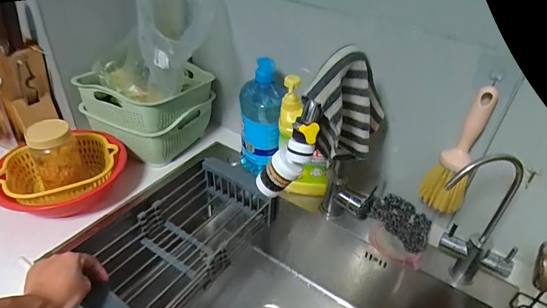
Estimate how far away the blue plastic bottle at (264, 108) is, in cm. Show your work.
Edge pixels: (267, 57), (255, 176)
Real span parallel to the image plane ≈ 24.2 cm
Span in pixels = √((267 − 255)² + (176 − 57)²) = 120 px
Focal length ≈ 360 px
Distance from the camera = focal length × real span / span in pixels = 360 × 24.2 / 120 = 72.6 cm
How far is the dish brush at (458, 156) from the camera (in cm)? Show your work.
Edge pixels: (485, 85), (440, 212)
Real span parallel to the image plane ≈ 21.2 cm
Span in pixels = √((485 − 440)² + (212 − 85)²) = 135 px
Distance from the camera = focal length × real span / span in pixels = 360 × 21.2 / 135 = 56.5 cm
